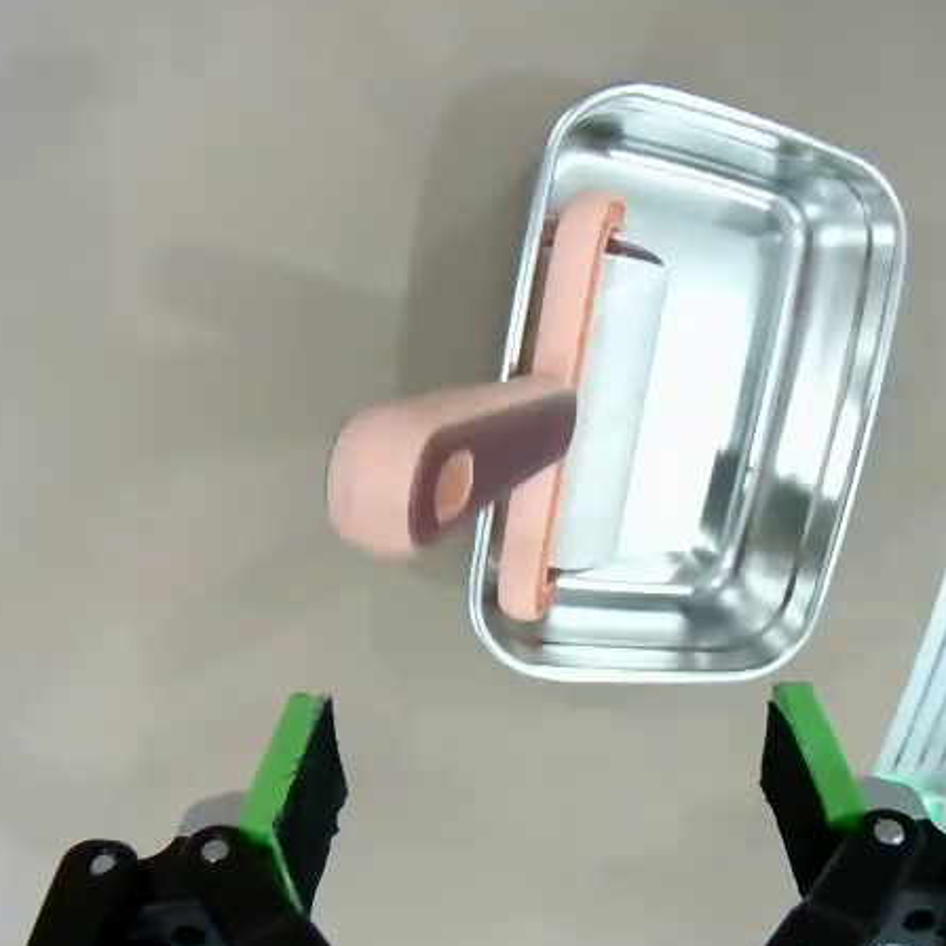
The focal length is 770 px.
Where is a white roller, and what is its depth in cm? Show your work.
Pixel: (623, 330)
Edge pixels: (578, 568), (637, 259)
Apparent size = √((637 - 578)² + (568 - 259)²) = 315 px
Actual size ≈ 9.9 cm
Depth = focal length × actual size / apparent size = 770 × 9.9 / 315 = 24.2 cm
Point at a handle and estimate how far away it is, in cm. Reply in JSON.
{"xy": [419, 463], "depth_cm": 11.4}
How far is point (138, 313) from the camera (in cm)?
23.6
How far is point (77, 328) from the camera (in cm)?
23.2
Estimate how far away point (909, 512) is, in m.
0.33
